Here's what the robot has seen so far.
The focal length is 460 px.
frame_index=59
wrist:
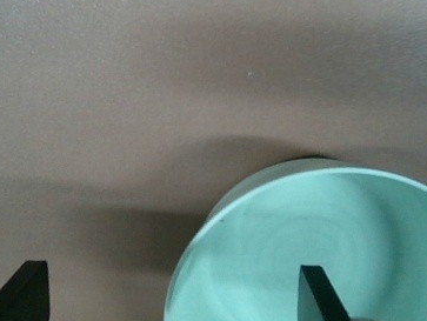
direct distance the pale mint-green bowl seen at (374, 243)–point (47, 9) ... 170 millimetres
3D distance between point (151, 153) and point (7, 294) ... 82 millimetres
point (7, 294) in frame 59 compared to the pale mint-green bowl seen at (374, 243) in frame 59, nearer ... point (7, 294) in frame 59
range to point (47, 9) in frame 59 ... 174 millimetres
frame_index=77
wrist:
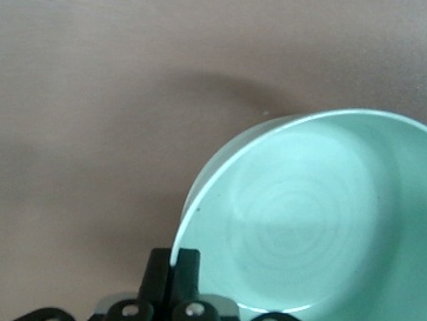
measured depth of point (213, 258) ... 202 millimetres
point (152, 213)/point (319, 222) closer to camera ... point (319, 222)
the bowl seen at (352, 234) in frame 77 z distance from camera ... 207 millimetres
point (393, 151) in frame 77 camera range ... 182 millimetres
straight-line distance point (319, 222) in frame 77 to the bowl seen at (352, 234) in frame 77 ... 16 millimetres
